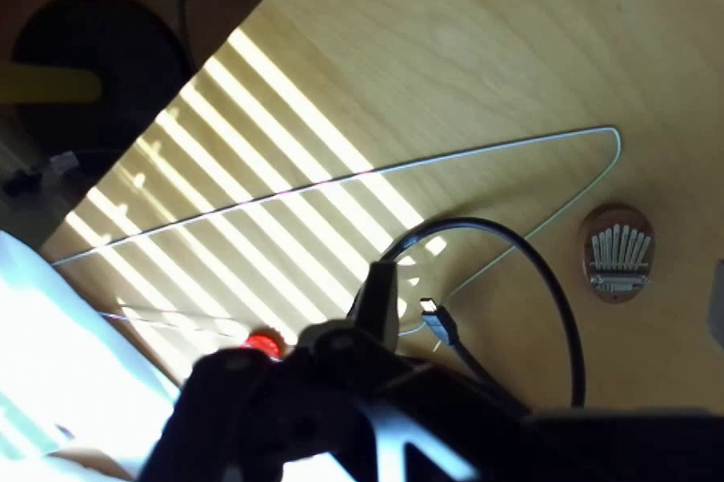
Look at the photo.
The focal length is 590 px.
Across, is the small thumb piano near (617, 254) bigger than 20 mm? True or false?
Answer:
True
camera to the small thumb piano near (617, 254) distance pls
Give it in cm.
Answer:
40
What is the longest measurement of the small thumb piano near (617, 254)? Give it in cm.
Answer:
7
